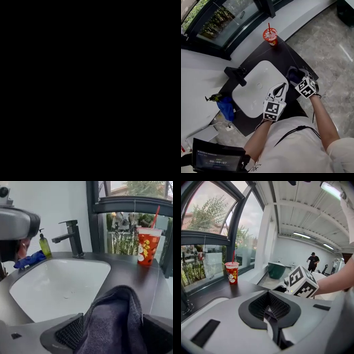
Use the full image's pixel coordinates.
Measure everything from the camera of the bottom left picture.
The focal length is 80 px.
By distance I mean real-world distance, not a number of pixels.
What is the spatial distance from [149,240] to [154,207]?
20.28 inches

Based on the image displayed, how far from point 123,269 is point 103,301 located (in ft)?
0.616

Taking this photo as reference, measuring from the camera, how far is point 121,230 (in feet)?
2.431

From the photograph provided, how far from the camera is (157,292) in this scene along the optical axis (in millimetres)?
135

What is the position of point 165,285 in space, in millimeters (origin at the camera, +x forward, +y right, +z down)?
(143, 215, 45)

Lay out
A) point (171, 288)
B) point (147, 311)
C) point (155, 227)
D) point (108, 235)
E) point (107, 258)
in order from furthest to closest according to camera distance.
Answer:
point (108, 235), point (155, 227), point (171, 288), point (107, 258), point (147, 311)

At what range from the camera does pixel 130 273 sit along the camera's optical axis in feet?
0.732

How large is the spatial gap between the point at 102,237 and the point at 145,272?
77.1 cm

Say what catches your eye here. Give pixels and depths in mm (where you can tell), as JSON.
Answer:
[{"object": "dark grey cloth", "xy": [111, 315], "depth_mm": 78}, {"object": "black counter", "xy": [151, 282], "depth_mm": 166}, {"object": "black faucet", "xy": [69, 237]}]

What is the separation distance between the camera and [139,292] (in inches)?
6.11

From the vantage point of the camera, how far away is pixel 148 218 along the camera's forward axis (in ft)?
1.736

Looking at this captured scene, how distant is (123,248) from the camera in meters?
0.825

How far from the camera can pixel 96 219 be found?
74.6cm

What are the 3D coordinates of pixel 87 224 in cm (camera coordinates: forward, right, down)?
(68.9, -0.4, -38.0)

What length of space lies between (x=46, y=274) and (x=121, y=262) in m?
0.340

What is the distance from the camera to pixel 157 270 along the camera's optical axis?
201 mm

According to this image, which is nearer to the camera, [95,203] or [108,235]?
[95,203]

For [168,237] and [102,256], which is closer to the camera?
[102,256]
